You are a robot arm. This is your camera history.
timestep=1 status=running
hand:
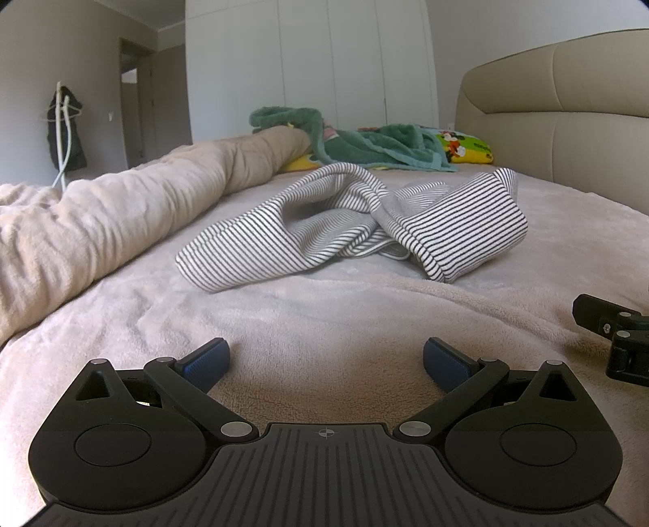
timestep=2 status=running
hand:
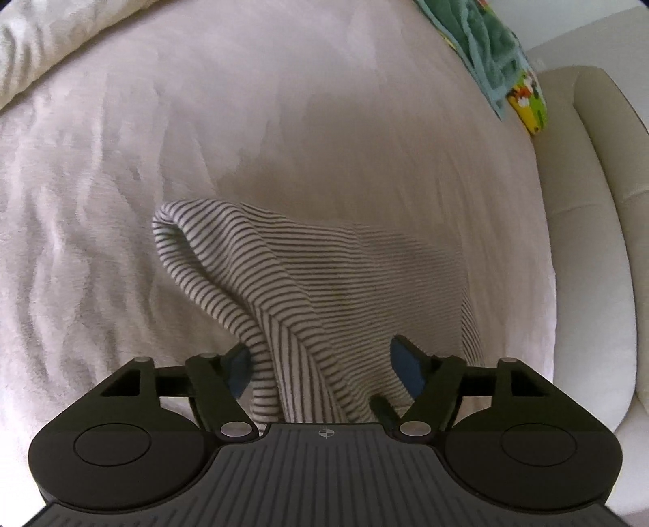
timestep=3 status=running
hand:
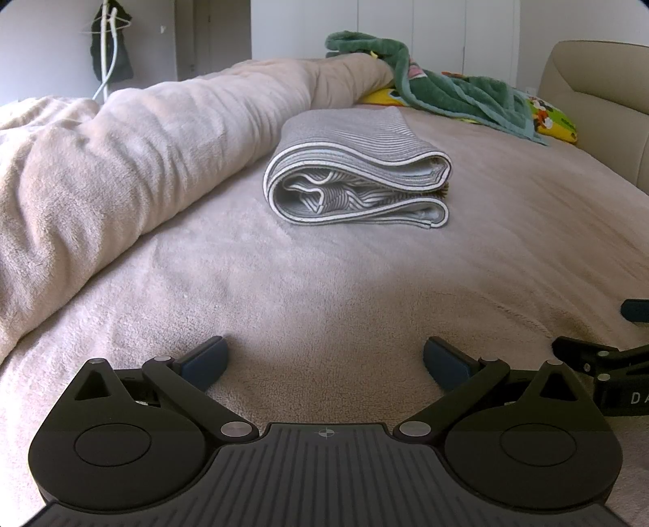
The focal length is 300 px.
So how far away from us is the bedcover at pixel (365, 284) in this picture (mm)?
Approximately 180 millimetres.

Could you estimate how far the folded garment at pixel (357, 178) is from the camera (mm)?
Approximately 219 millimetres.

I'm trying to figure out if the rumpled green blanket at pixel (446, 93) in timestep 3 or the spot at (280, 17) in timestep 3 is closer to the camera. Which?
The rumpled green blanket at pixel (446, 93) in timestep 3.

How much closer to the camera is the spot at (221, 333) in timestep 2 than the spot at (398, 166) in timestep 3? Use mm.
32 millimetres.

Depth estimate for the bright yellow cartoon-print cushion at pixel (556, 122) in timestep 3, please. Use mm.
Approximately 879 millimetres.

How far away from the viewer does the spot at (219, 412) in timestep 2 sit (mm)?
Approximately 66 millimetres.

